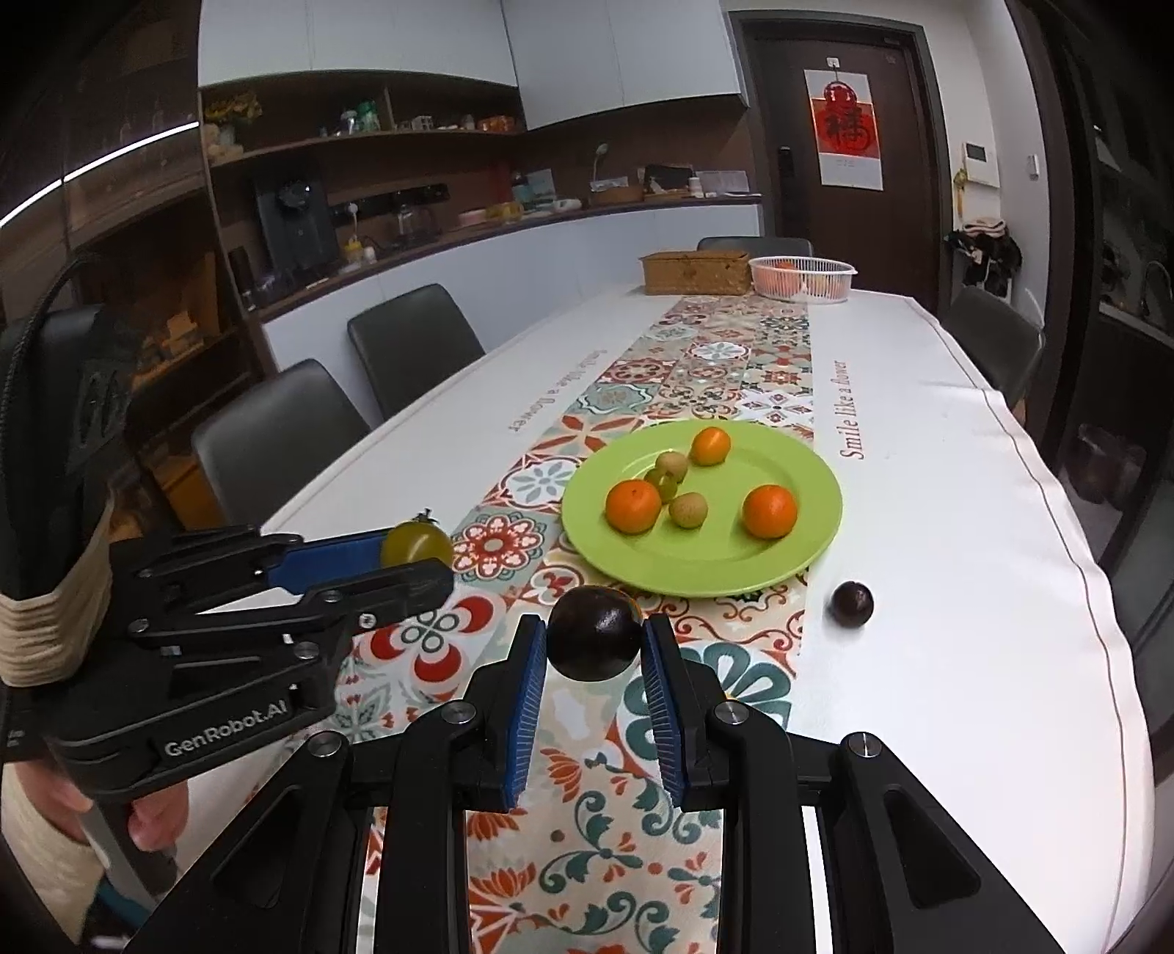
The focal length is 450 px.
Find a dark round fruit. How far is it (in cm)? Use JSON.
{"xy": [595, 633], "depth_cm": 11.7}
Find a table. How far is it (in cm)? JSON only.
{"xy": [954, 514], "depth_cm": 29.2}
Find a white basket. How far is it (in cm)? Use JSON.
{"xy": [802, 277], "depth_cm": 82.1}
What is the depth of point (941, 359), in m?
0.543
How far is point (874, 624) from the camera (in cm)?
23.8
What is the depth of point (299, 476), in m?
0.808
